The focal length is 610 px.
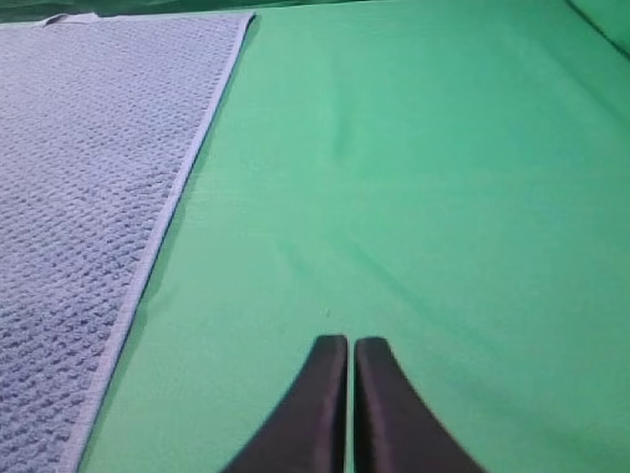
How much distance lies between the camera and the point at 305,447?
3.15 inches

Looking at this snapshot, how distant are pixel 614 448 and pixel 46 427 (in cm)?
22.9

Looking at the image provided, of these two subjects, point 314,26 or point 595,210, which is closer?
point 595,210

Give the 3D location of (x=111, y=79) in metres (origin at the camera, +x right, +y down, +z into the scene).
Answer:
(-0.174, -0.136, 0.532)

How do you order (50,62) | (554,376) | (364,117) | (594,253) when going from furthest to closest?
(50,62) → (364,117) → (594,253) → (554,376)

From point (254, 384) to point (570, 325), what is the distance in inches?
5.70

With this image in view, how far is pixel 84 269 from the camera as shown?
0.344m

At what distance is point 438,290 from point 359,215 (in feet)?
0.240

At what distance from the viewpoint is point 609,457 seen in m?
0.231

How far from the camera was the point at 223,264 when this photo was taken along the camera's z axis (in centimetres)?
33.7

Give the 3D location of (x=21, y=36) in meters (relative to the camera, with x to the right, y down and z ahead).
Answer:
(-0.297, -0.203, 0.634)

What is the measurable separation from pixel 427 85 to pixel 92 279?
27.7cm

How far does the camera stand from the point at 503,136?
1.307 ft

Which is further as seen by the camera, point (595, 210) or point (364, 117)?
point (364, 117)

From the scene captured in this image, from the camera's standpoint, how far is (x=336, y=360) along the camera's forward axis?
105mm

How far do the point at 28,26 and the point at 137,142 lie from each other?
0.313m

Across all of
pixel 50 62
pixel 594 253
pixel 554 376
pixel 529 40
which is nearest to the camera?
pixel 554 376

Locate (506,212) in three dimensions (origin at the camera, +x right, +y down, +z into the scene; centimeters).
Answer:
(10.8, -1.4, 34.1)

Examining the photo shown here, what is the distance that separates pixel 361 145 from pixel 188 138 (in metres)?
0.126

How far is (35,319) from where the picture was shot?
1.049 feet

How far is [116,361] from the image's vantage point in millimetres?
295

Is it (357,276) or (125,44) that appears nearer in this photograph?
(357,276)

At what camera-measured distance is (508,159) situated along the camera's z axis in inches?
14.87
